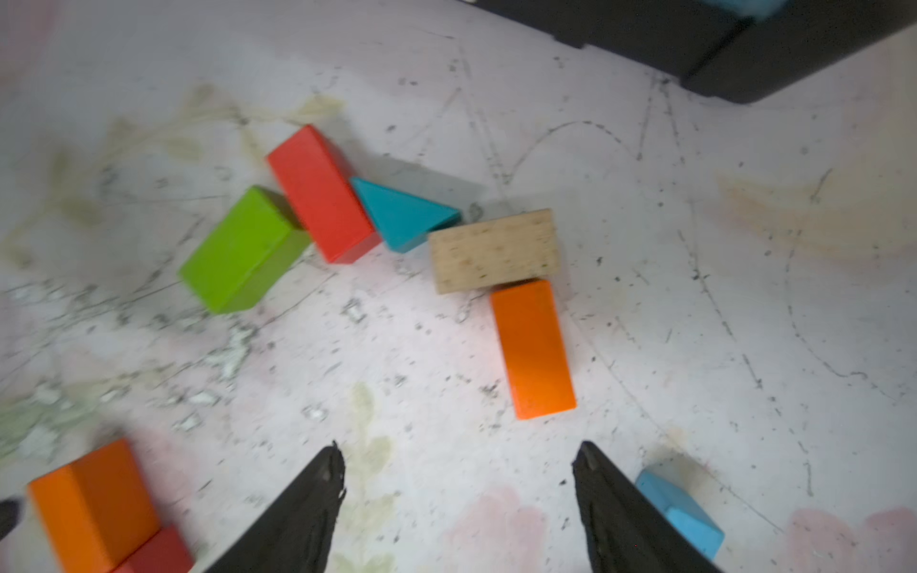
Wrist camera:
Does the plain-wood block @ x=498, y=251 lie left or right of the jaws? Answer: Right.
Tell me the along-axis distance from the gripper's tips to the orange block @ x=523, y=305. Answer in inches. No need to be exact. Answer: 3 in.
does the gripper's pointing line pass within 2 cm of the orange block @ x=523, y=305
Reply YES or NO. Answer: NO.
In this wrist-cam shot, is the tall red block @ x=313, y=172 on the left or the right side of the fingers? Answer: Left.
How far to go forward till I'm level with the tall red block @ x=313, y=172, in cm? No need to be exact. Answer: 10 cm.
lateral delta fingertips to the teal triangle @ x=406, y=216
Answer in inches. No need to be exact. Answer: Left 1 in.
